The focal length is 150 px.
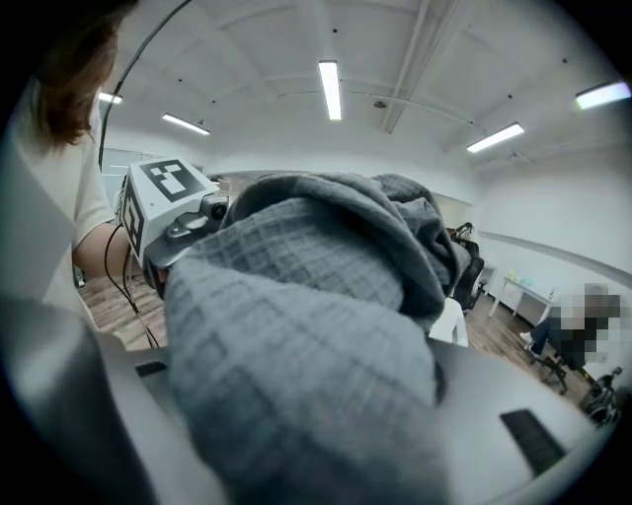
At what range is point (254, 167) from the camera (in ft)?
11.495

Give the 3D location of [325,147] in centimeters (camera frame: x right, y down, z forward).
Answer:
(8.7, -250.3, 316.0)

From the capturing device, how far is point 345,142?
10.074ft

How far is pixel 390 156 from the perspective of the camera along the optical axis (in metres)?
3.019

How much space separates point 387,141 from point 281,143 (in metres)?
2.614

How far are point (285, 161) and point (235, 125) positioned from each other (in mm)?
2113

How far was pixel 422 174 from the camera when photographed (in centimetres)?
301.2

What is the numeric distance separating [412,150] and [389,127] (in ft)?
2.615

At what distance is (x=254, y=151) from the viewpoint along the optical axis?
11.090 ft

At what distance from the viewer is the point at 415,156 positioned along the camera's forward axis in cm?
292.0

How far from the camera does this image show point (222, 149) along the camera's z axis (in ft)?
11.299

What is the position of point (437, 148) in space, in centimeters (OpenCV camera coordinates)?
(294.8, -261.6, 274.9)

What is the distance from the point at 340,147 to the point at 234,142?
119.00 inches

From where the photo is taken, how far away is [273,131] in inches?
124.85

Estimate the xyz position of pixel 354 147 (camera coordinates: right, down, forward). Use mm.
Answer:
(765, -2470, 3078)

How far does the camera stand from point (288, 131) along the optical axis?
313.4 cm
